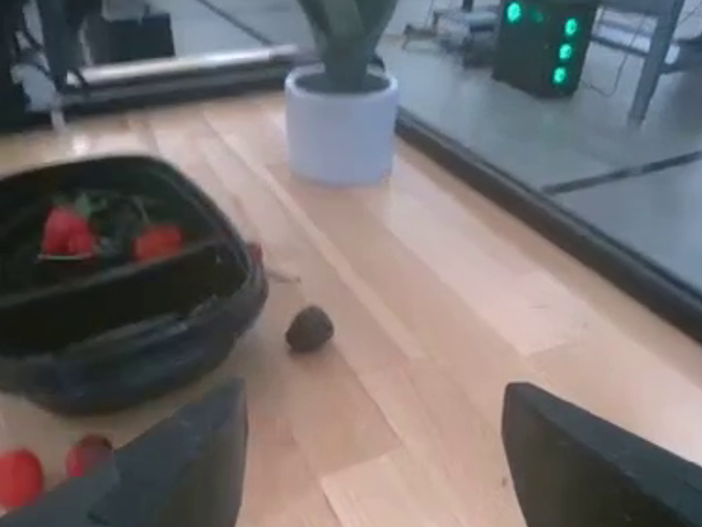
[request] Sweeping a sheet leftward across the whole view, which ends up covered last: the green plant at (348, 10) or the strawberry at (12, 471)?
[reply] The strawberry
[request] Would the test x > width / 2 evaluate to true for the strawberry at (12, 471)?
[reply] No
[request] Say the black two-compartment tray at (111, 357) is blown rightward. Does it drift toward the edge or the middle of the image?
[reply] The middle
